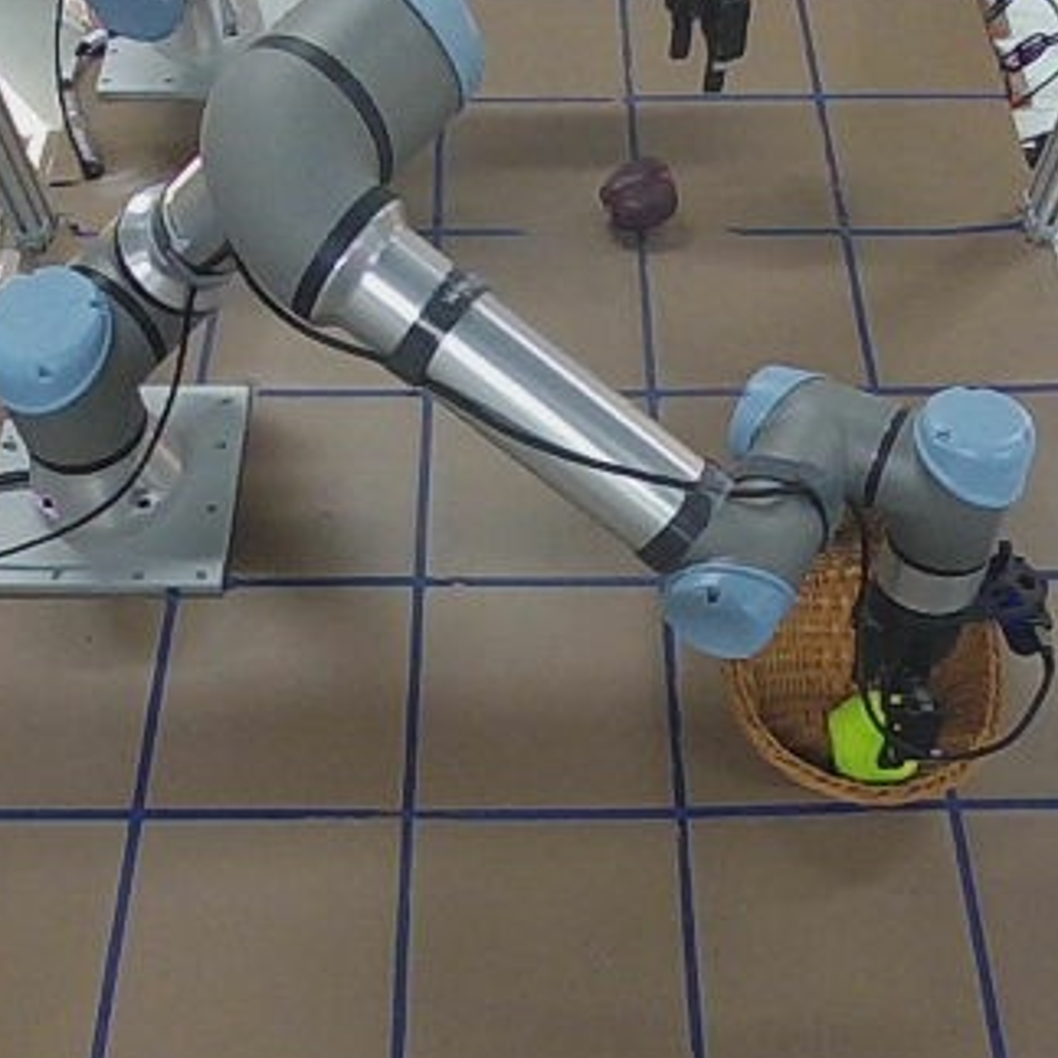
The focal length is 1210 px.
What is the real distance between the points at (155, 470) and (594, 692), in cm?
47.4
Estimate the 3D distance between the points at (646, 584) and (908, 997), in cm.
44.3
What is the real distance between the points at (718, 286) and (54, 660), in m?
0.82
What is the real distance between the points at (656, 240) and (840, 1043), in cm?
91.2
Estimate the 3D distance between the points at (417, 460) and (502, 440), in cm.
51.2
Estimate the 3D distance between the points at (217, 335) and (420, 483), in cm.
31.0
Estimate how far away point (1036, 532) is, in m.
1.20
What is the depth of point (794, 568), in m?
0.77
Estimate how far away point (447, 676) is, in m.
1.13
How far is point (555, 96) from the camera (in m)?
1.55
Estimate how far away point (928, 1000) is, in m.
0.98
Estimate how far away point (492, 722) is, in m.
1.11
